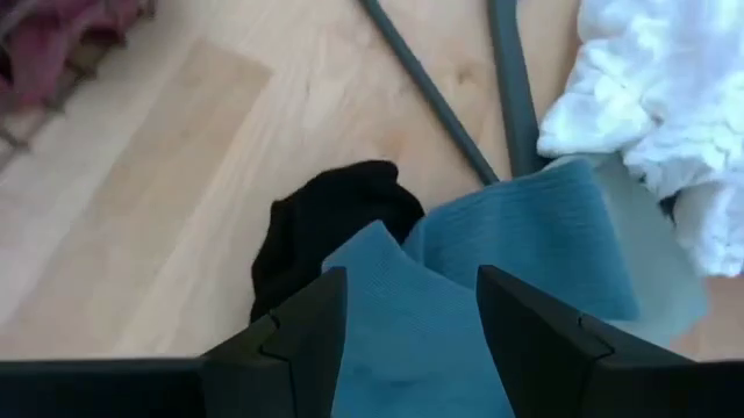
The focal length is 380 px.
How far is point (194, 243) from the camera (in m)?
0.20
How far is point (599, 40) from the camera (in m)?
0.25
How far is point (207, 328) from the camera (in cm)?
18.7
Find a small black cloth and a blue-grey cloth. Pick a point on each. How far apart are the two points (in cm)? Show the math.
Small black cloth: pixel (331, 221), depth ≈ 18.4 cm
Blue-grey cloth: pixel (523, 233), depth ≈ 20.1 cm
Difference in the image plane ≈ 10.1 cm
Depth difference = 20.1 - 18.4 = 1.7 cm
Straight-line distance = √(difference in the image plane² + depth difference²) = √(10.1² + 1.7²) = 10.2 cm
